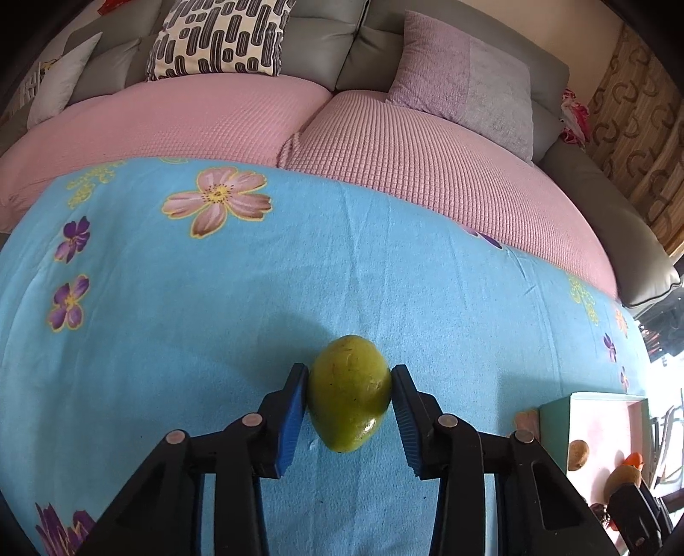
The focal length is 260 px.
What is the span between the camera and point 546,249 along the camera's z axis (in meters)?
0.285

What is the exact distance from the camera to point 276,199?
18.1 centimetres

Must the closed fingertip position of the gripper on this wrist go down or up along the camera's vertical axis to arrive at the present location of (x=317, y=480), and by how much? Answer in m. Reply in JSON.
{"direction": "down", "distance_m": 0.048}

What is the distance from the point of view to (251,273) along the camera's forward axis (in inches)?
5.78

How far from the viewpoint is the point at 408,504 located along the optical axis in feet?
0.334

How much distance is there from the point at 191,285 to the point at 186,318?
0.021 metres

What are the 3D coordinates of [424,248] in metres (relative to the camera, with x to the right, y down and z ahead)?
(0.060, -0.041, 0.194)

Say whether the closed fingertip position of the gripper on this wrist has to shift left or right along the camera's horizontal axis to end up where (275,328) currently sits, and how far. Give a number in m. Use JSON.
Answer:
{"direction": "left", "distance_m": 0.037}

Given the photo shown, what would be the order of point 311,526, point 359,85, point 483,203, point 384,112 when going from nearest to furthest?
point 311,526 < point 483,203 < point 384,112 < point 359,85

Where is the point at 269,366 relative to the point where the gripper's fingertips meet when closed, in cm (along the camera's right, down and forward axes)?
(-3.8, -0.3, -0.6)

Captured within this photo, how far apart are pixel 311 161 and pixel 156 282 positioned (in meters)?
0.217

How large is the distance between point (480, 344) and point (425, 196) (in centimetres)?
17.9

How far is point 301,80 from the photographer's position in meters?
0.471

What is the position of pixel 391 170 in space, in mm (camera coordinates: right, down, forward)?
(51, -149, 268)

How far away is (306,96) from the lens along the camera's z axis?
42.6cm

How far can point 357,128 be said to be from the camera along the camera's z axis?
12.19 inches

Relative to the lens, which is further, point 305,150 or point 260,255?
point 305,150

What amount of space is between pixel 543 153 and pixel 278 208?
2.992 ft

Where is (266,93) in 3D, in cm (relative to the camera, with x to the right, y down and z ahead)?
(-14.5, -37.7, 34.7)

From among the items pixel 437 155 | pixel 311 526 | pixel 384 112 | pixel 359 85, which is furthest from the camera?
pixel 359 85

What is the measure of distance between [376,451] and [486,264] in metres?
0.179

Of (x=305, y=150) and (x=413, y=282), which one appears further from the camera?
(x=305, y=150)

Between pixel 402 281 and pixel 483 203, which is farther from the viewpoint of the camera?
pixel 483 203

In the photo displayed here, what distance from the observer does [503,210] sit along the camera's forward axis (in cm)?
28.7

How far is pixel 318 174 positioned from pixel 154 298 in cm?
21.2

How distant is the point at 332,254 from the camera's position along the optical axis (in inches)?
6.62

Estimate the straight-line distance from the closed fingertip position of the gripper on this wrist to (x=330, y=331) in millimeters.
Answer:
23
